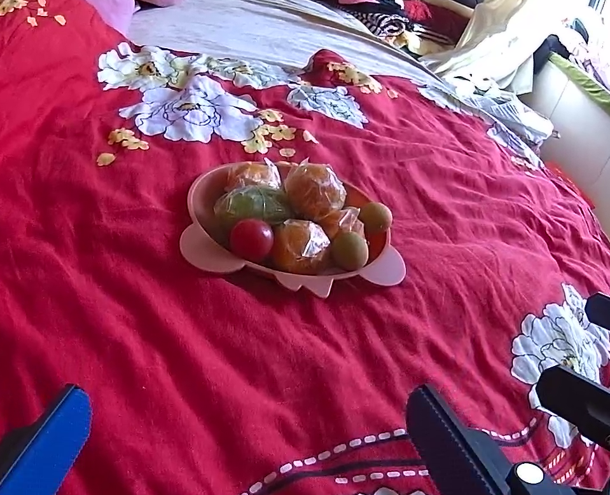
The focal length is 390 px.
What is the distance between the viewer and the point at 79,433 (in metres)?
0.09

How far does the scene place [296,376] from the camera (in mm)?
211

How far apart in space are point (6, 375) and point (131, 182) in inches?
6.92

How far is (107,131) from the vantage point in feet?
1.09

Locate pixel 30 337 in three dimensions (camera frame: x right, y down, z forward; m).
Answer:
(-0.148, 0.047, 0.171)

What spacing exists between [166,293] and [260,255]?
63mm

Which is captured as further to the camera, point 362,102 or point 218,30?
point 218,30

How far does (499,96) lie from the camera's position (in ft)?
5.13

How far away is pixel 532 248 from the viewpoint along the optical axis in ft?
1.22

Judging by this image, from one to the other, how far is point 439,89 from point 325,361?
63.9cm

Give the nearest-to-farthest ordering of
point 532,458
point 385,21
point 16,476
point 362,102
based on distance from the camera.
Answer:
point 16,476
point 532,458
point 362,102
point 385,21

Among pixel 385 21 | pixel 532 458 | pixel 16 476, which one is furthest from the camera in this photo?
pixel 385 21

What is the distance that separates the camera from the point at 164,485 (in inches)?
5.63

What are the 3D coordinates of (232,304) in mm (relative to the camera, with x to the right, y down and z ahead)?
(-43, 34, 231)

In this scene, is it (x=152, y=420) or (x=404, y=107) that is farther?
(x=404, y=107)

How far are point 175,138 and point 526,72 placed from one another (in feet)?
6.42

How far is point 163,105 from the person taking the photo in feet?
1.29

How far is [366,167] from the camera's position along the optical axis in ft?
1.28

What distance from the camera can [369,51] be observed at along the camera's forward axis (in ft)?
2.94

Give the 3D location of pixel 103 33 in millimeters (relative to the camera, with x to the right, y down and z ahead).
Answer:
(-254, -298, 420)

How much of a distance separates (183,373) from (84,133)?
0.26m

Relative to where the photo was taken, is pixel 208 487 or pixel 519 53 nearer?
pixel 208 487

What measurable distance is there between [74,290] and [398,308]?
21.3cm
